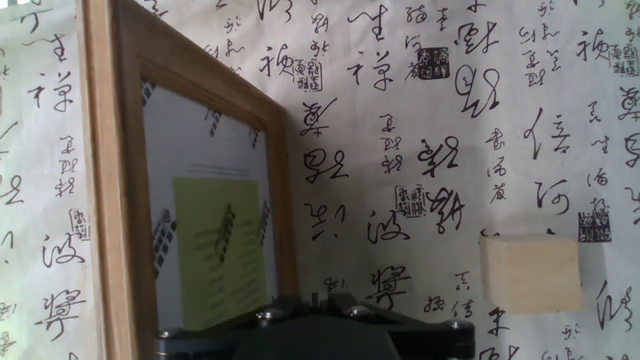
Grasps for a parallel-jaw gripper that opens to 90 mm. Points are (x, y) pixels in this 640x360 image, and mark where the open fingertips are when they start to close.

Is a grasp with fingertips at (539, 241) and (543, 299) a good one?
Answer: No

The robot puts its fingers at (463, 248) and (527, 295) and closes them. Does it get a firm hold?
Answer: No

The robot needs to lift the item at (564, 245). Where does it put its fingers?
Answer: [[528, 317], [531, 223]]

